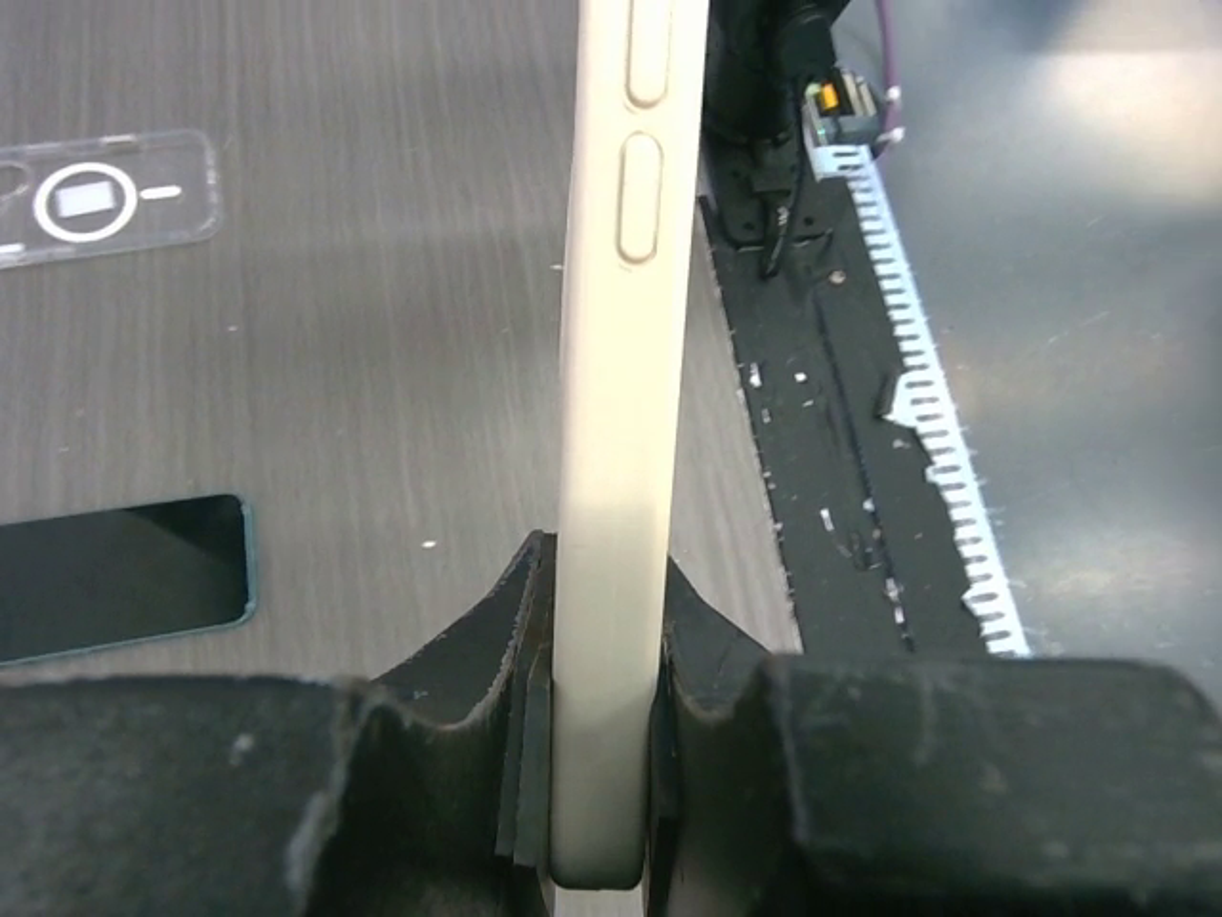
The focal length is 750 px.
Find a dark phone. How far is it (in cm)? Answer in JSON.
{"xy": [107, 577], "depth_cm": 37.5}
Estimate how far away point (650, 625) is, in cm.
7.9
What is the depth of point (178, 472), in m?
0.40
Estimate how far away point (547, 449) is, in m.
0.42
